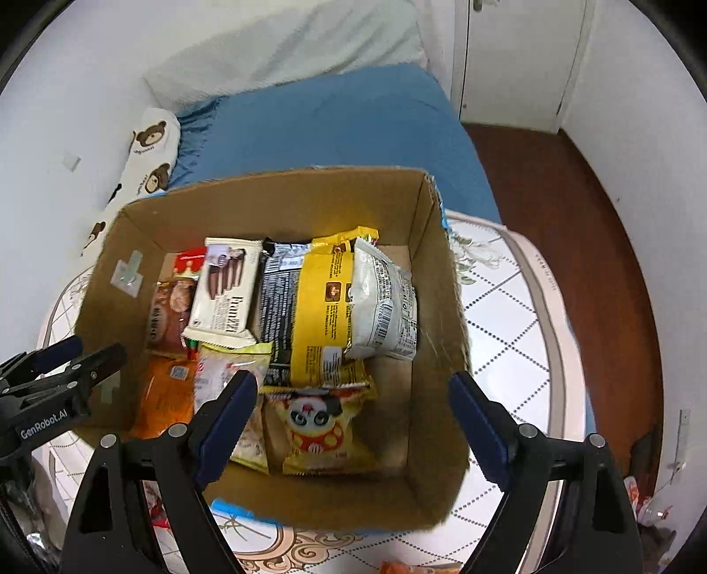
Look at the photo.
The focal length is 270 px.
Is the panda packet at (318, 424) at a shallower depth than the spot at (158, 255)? Yes.
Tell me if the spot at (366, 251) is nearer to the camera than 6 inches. No.
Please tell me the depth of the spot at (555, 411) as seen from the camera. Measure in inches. Maybe 7.5 inches.
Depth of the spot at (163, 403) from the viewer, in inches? Its depth is about 7.6 inches.
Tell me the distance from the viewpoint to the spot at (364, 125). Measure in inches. About 30.7 inches.
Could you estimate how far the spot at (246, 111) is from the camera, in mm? The camera is 919 millimetres from the spot at (246, 111).
